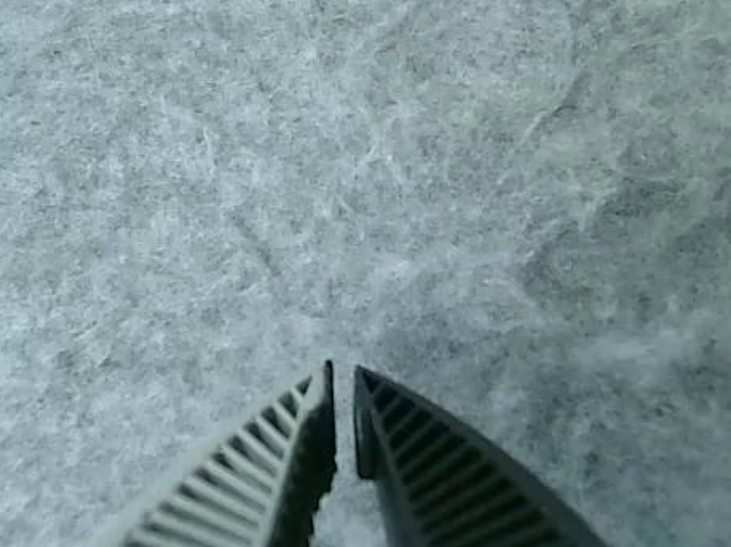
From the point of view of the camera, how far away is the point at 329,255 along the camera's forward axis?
17.7 cm

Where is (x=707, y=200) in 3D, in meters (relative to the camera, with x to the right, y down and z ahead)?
(0.080, -0.017, 0.164)

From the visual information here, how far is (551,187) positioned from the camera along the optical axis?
6.77 inches

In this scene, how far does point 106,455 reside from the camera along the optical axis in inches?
6.69

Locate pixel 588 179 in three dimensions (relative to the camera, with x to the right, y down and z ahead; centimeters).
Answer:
(5.4, -2.3, 17.1)

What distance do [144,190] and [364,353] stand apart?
75mm

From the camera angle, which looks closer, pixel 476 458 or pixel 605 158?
pixel 476 458

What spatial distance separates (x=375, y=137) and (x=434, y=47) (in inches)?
1.21

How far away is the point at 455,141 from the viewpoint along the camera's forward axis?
0.594 feet

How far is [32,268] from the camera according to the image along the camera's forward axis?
0.190 meters

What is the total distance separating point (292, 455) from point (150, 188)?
110mm

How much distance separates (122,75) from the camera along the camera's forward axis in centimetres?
20.6

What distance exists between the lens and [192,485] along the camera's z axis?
9.7 centimetres

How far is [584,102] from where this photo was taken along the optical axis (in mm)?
178

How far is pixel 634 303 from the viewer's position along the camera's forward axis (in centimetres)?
15.9

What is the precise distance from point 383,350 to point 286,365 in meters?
0.023

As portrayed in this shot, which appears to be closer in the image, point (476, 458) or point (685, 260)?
point (476, 458)

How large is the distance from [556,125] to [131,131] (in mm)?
113

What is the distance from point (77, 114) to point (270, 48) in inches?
2.21

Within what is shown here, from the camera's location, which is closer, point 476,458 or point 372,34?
point 476,458

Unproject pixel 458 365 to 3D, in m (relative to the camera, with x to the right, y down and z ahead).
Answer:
(0.021, 0.021, 0.162)
